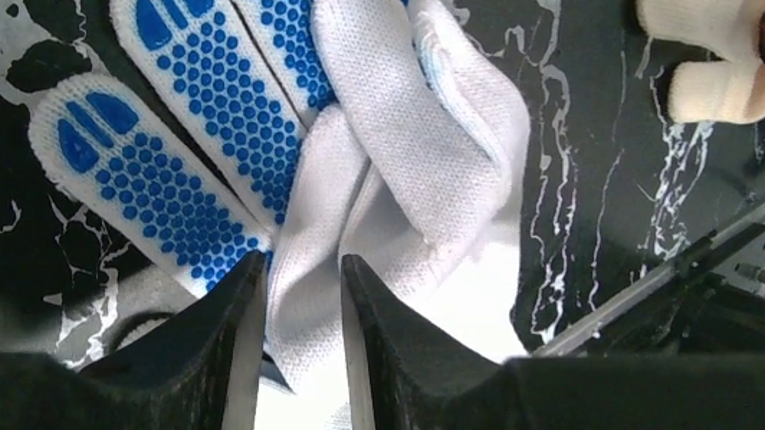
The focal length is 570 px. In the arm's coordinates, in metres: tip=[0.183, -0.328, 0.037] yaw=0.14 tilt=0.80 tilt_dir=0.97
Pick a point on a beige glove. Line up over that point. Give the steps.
Beige glove: pixel (716, 12)
Where the gripper would land: (266, 244)
Gap right in the image ≈ 0.245 m
Gap up in the image ≈ 0.066 m
Image right, in the arm's axes = (cos(yaw), sin(yaw)) = (cos(0.14), sin(0.14)) = (0.990, 0.140)
Image up, in the arm's axes = (-sin(yaw), cos(yaw)) = (-0.140, 0.990)
Move = gap right · image right + gap up · image up = 0.245 · (0.990, 0.140) + 0.066 · (-0.140, 0.990) = (0.233, 0.100) m
New position = tip + move = (0.183, -0.328) + (0.233, 0.100) = (0.416, -0.228) m
Length of the move = √(0.233² + 0.100²) = 0.254 m
Lined up before the move (within 0.02 m)? 0.254 ≥ 0.02, so no
